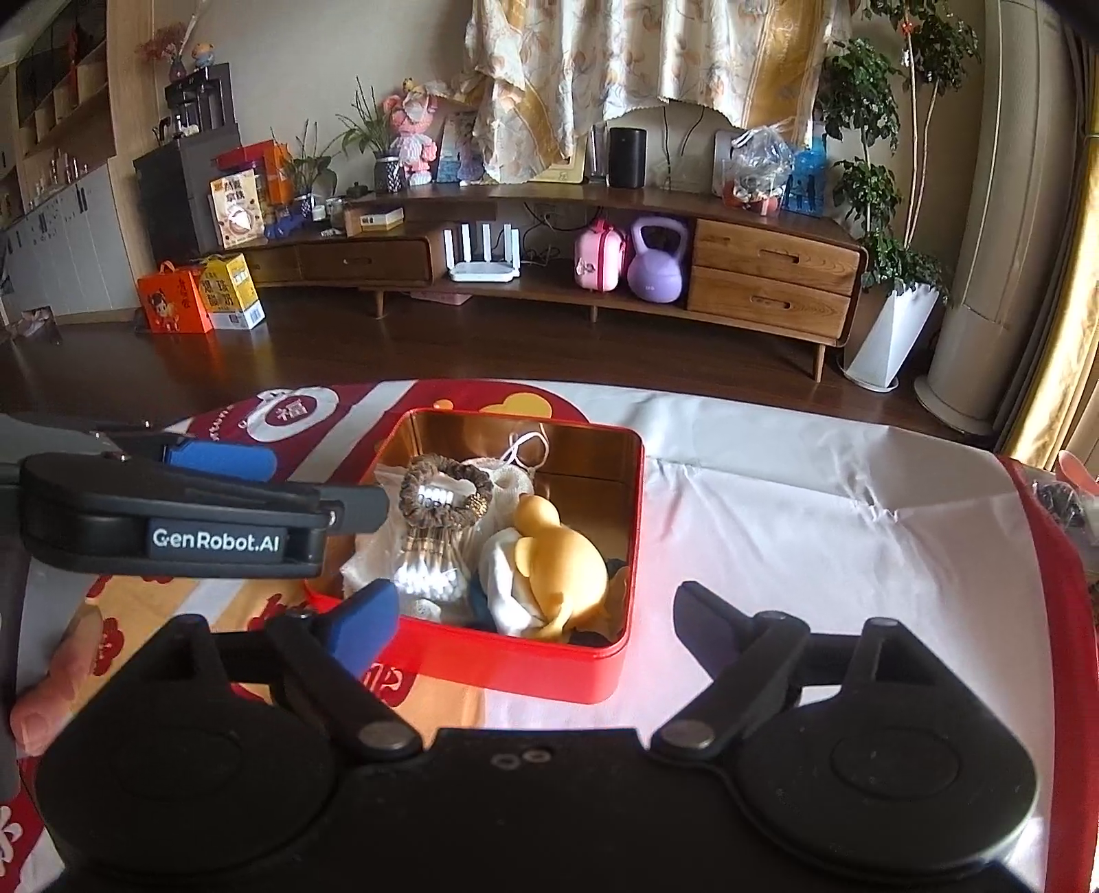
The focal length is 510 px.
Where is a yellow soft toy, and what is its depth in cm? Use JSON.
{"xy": [558, 559], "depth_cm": 26.6}
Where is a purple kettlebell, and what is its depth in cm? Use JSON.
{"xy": [654, 277], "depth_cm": 140.5}
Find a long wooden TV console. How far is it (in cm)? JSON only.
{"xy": [788, 274], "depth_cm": 125.4}
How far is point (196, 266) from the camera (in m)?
1.66
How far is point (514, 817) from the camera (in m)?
0.04
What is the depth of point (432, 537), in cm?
28.7
